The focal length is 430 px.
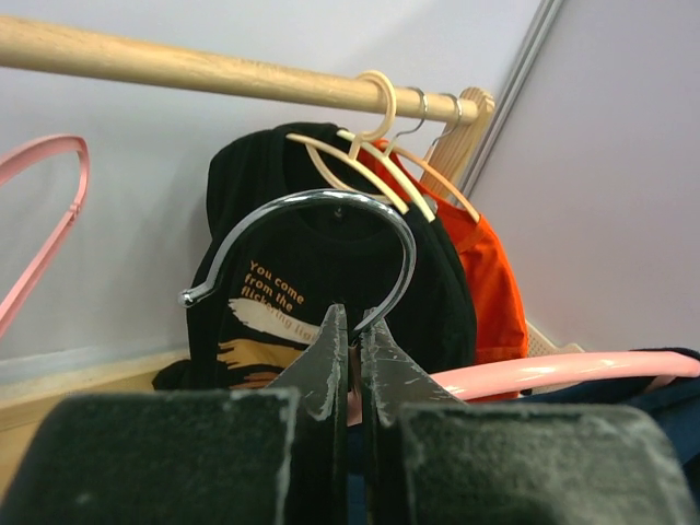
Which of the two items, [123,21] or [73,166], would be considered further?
[73,166]

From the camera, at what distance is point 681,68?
66.6 cm

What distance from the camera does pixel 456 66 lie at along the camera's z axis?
31.03 inches

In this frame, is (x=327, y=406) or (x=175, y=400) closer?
(x=175, y=400)

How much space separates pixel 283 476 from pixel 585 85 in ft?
3.025

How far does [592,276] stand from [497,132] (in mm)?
358

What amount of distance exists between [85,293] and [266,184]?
39.0cm

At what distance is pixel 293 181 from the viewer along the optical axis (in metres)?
0.505

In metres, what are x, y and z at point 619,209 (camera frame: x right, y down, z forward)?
(0.476, -0.097, 0.764)

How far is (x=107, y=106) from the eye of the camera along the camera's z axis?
543mm

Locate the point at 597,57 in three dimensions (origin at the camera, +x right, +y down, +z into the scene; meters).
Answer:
(0.432, -0.368, 0.754)

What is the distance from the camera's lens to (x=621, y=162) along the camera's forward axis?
0.750 metres

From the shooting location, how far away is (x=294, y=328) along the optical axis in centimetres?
54.5

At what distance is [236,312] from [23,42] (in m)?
0.392

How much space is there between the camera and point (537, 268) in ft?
2.965

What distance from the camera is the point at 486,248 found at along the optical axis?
0.478 metres

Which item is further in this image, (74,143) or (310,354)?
(74,143)
